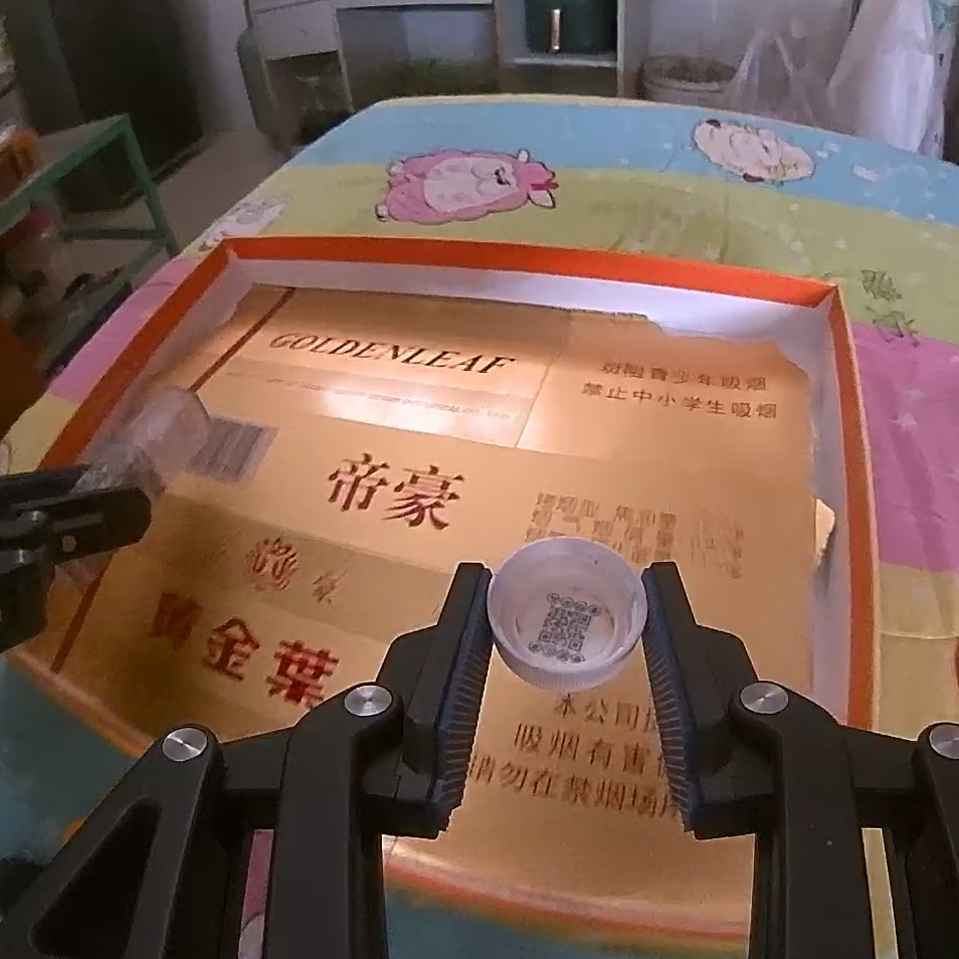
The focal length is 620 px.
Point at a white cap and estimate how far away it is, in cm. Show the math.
Position in the image: (569, 605)
Edge pixels: (551, 538), (586, 688)
Span in the image = √((586 - 551)² + (688 - 538)²) = 154 px
Actual span ≈ 3.0 cm
Depth = focal length × actual span / span in the image = 620 × 3.0 / 154 = 12.1 cm
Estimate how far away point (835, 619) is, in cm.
16.3
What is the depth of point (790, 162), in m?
0.388
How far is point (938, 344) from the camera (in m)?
0.260
